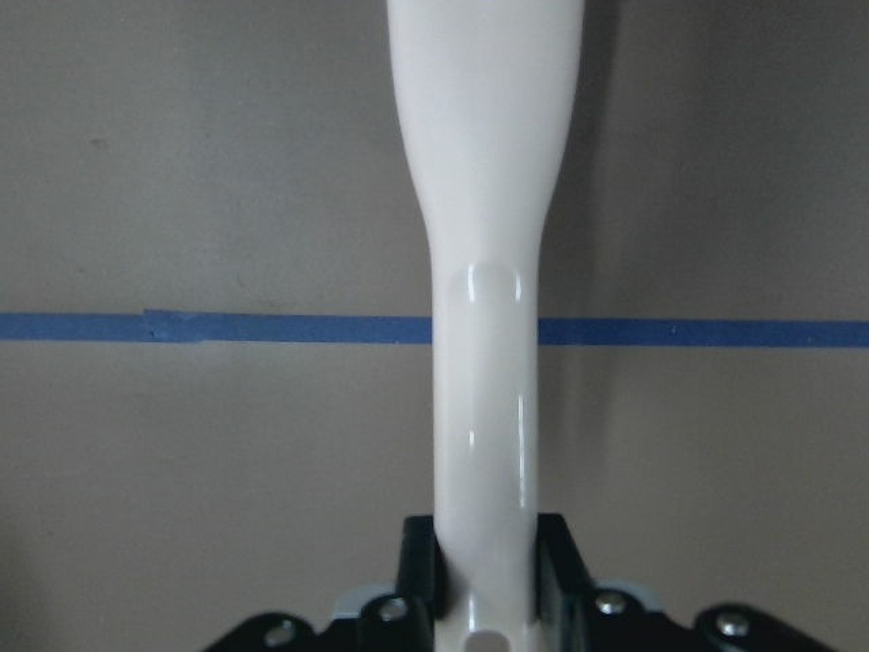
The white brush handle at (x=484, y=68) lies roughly 0.116 m from the fingertips.
